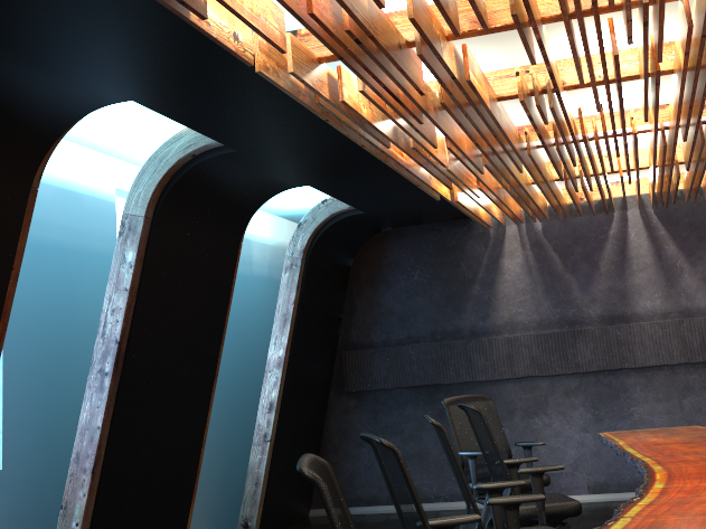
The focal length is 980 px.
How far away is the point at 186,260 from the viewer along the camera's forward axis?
7.44m

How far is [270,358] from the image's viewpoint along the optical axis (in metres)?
9.95

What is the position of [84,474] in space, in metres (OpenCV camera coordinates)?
(-1.77, 1.37, 6.74)

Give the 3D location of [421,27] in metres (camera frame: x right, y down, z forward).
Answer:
(0.30, -1.04, 4.22)

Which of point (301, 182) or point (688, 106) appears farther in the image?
point (301, 182)

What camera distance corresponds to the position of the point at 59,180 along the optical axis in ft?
26.1

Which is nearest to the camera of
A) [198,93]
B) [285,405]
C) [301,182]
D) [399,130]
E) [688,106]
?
[198,93]

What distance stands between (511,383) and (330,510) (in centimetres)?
808

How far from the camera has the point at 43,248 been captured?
765cm

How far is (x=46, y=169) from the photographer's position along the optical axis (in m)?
7.78

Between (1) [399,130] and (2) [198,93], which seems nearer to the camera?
(2) [198,93]

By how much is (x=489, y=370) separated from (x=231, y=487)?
9.83 feet

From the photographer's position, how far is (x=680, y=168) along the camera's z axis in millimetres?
11982

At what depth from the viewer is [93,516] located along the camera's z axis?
22.4 ft

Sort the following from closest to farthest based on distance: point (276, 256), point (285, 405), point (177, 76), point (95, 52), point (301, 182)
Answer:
point (95, 52) → point (177, 76) → point (301, 182) → point (285, 405) → point (276, 256)

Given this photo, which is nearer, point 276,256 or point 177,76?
point 177,76

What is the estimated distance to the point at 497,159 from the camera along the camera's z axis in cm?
756

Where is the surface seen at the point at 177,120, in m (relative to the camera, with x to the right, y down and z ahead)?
(-1.05, -0.86, 5.81)

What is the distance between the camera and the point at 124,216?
6.83 metres

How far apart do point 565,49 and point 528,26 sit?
220 cm

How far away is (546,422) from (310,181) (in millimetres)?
4305

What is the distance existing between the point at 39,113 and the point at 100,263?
3.46 meters

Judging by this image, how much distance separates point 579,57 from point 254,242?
7.40m
